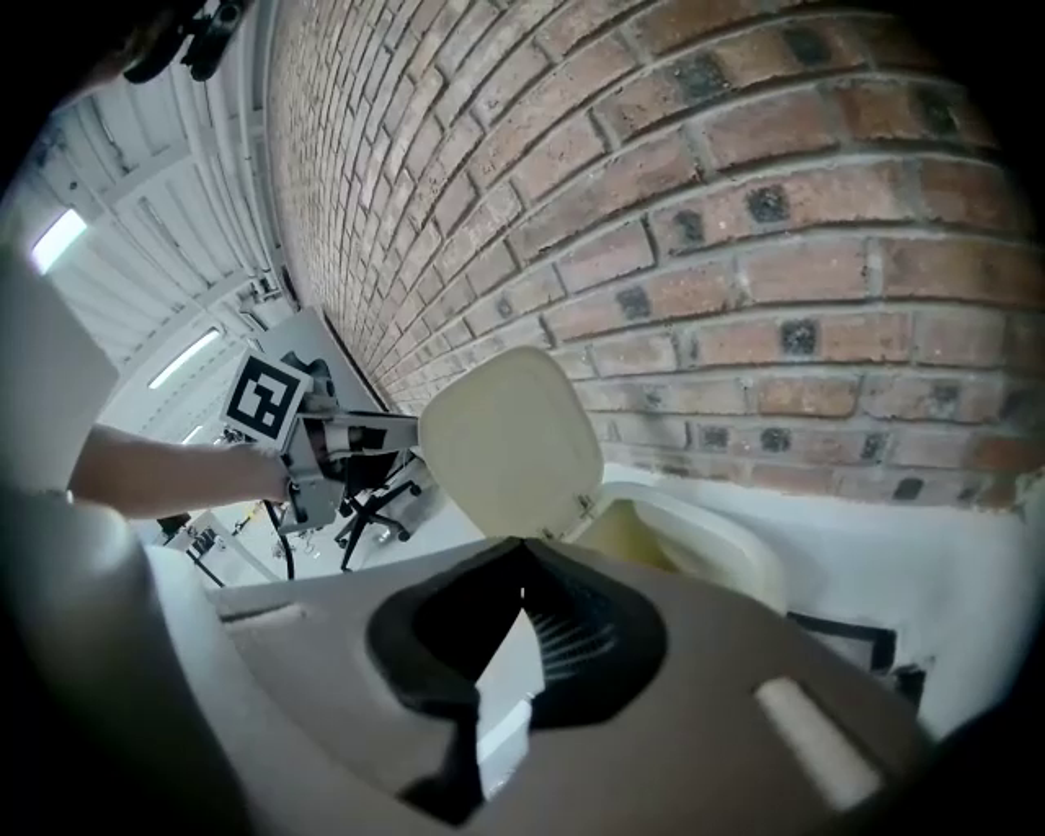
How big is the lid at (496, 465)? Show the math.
Real span ≈ 18.3 cm
Edges: (451, 496), (581, 409)
Span in pixels = √((581 − 451)² + (496 − 409)²) = 156 px
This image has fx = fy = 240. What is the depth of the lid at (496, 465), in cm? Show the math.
Depth = focal length × real span / span in pixels = 240 × 18.3 / 156 = 28.2 cm
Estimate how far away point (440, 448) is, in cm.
23.4
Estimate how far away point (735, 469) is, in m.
0.272
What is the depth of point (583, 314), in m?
0.297
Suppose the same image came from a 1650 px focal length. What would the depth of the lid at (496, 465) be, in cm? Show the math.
Depth = focal length × real span / span in pixels = 1650 × 18.3 / 156 = 193.6 cm
